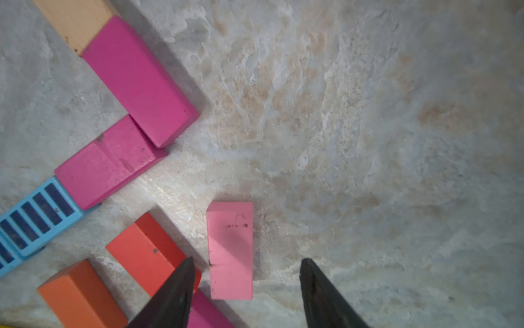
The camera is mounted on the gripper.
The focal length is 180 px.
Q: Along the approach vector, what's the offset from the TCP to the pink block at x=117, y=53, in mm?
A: 50
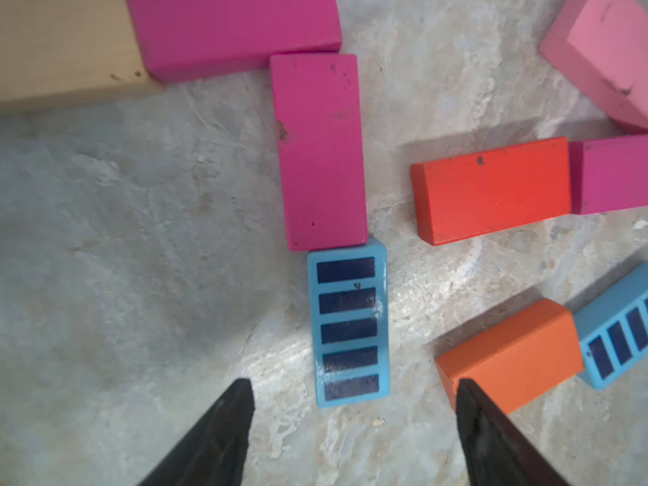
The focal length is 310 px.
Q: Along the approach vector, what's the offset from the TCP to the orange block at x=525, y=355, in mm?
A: 31
